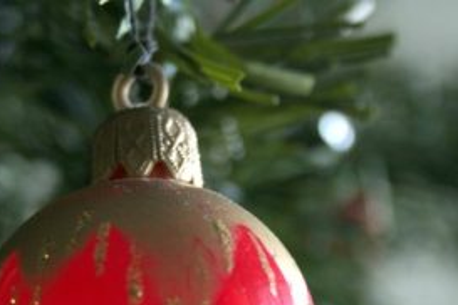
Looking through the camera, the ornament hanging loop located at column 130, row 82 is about 325 millimetres away.
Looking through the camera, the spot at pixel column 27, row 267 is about 289 millimetres away.
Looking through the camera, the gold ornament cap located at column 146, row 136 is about 311 millimetres away.
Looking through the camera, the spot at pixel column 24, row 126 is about 414 millimetres away.
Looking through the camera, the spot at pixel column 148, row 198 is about 294 millimetres away.
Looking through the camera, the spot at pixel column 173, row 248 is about 286 millimetres away.
